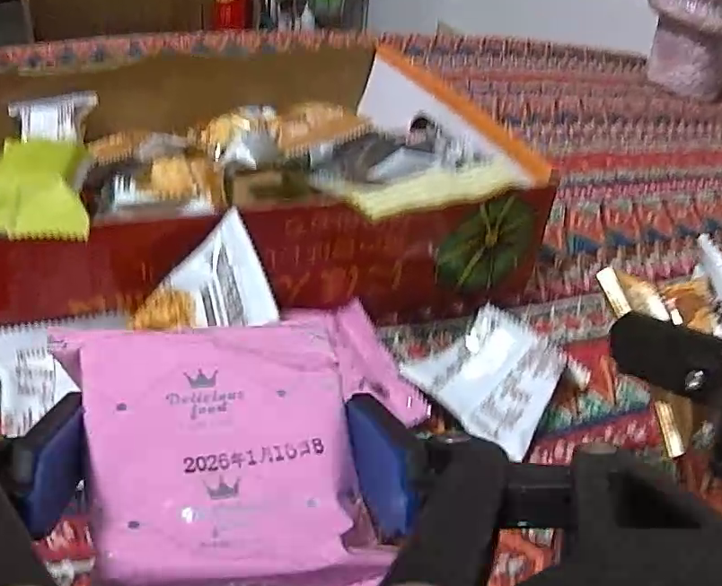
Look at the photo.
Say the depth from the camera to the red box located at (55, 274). 24.6 cm.
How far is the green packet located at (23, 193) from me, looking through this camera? 23.3 cm.
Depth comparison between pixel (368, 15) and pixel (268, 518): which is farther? Pixel (368, 15).
